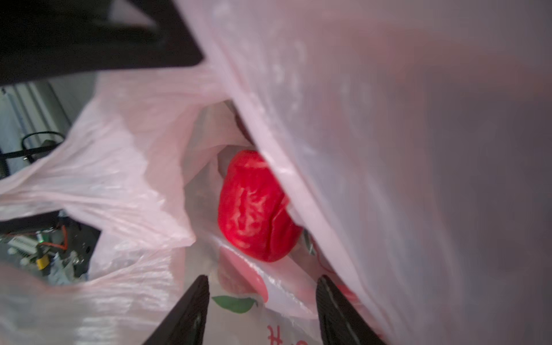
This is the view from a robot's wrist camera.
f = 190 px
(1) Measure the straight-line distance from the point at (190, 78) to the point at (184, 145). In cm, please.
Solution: It's about 3.0 centimeters.
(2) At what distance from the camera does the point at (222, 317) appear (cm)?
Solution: 12.0 centimeters from the camera.
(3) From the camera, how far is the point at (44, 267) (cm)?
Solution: It's 27.1 centimeters away.
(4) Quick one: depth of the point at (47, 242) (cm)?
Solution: It's 26.7 centimeters away.
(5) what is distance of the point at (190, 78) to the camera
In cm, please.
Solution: The point at (190, 78) sits about 6.5 centimeters away.
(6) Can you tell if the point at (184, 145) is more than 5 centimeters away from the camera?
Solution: yes
